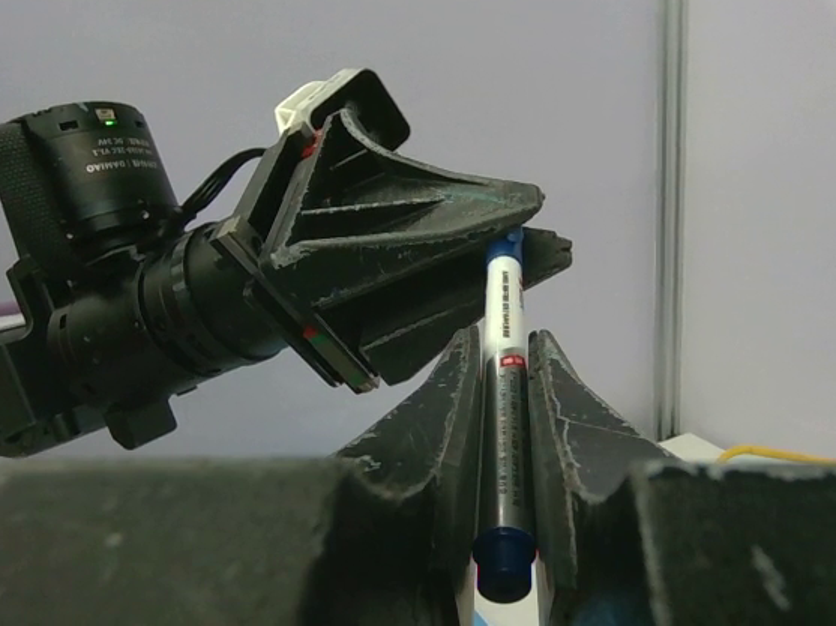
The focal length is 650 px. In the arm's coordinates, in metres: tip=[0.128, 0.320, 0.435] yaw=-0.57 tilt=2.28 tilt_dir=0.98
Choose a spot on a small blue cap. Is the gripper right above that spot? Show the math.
Small blue cap: pixel (505, 547)
Where the gripper would land: (506, 344)
Error right in the picture ≈ 0.000 m
Error up in the picture ≈ -0.054 m
Picture right, in the arm's axes = (cos(yaw), sin(yaw)) = (cos(-0.57), sin(-0.57)) = (0.842, -0.540)
Picture up, in the arm's axes = (-sin(yaw), cos(yaw)) = (0.540, 0.842)
Move = error right · picture right + error up · picture up = 0.000 · (0.842, -0.540) + (-0.054) · (0.540, 0.842) = (-0.029, -0.045) m
Target = tip + move = (0.128, 0.320) + (-0.029, -0.045) = (0.099, 0.275) m
Length of the move = √((-0.029)² + (-0.045)²) = 0.054 m
Lined up (within 0.02 m)? 0.054 ≥ 0.02, so no
